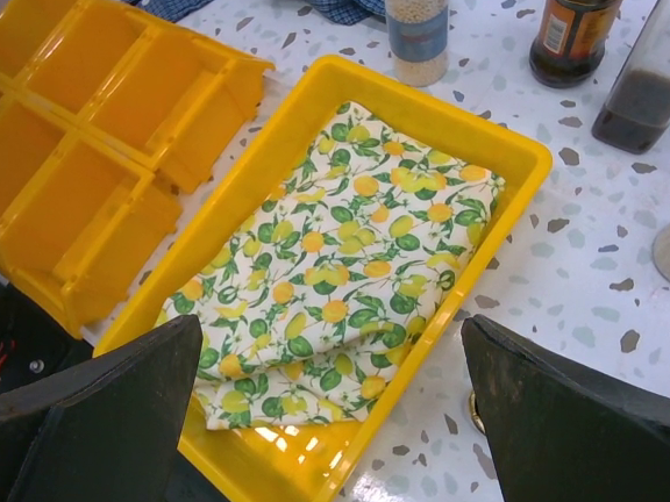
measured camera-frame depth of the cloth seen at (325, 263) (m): 0.40
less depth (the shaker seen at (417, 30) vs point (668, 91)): point (668, 91)
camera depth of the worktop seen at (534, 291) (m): 0.40
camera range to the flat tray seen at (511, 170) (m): 0.40
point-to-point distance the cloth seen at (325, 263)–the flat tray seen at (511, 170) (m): 0.18
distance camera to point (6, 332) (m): 0.48
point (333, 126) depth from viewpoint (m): 0.48
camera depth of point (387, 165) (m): 0.44
